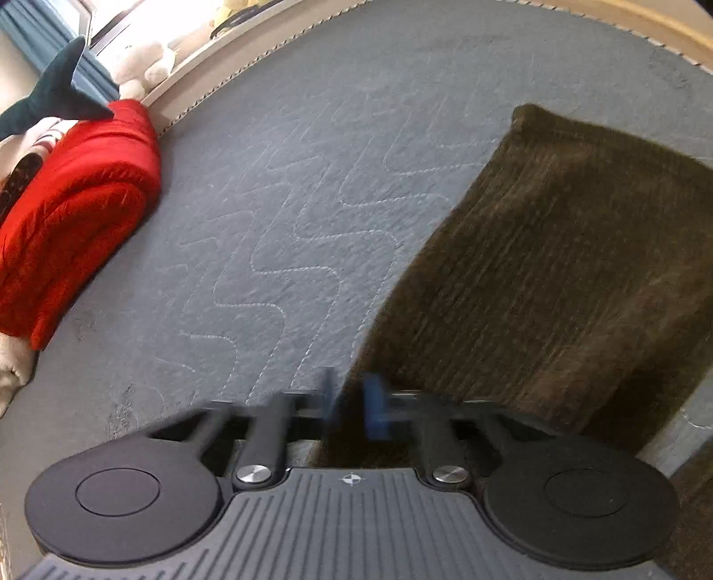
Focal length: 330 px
Input: What's the distance from my viewpoint to the spot at pixel (149, 104)? Reply in plain English.
Output: Its depth is about 769 mm.
Input: Is it more than 270 mm from the camera to the spot at pixel (111, 104)? (yes/no)
Output: yes
Input: Please tell me the depth of the spot at pixel (233, 165) as seen from the camera. Reply in plain English.
Output: Roughly 448 mm from the viewpoint.
Input: Range to the spot at pixel (233, 239)? Reply in plain English.
Output: I'd estimate 341 mm.
Input: Please report the distance between the lens and the spot at pixel (334, 229). Reply in plain English.
Output: Roughly 277 mm from the viewpoint.
Input: depth of the spot at pixel (280, 21)
Reply in plain English.
Output: Maybe 768 mm.
